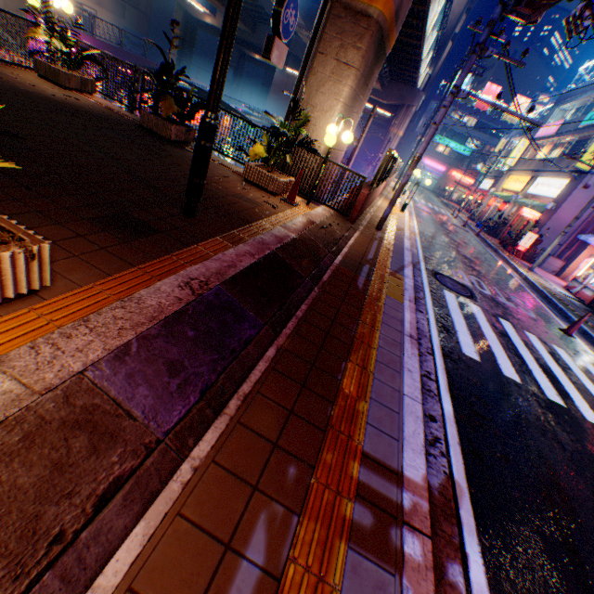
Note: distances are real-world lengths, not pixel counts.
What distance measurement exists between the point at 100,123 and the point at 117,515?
8379 millimetres

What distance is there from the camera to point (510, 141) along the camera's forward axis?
46.3 meters

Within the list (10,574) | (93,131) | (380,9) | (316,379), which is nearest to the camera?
(10,574)

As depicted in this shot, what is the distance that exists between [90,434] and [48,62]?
1173cm

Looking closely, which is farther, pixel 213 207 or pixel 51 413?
pixel 213 207

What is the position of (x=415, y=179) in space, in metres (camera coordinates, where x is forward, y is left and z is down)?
(67.12, -26.75, -26.54)

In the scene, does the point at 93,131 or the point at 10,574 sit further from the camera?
the point at 93,131

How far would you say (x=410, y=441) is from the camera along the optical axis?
278 centimetres

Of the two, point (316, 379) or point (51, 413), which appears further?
point (316, 379)

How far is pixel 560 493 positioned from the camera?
3.29 metres

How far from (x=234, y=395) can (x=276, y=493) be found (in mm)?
785

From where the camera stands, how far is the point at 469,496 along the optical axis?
2.79 m

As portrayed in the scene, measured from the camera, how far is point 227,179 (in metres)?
7.25

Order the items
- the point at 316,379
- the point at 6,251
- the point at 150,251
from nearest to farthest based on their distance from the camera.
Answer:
the point at 6,251, the point at 316,379, the point at 150,251

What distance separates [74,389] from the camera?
1795 millimetres

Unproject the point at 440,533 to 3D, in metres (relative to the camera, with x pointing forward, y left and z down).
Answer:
(2.37, -1.14, 1.89)

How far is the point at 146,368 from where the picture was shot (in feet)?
7.05

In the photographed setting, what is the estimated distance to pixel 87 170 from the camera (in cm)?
455

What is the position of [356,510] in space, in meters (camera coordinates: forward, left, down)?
(2.07, -0.42, 1.48)

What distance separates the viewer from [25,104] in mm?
6023

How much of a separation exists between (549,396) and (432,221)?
17432mm

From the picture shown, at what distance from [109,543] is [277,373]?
1.63 m

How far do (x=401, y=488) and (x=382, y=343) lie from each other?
1.94 meters
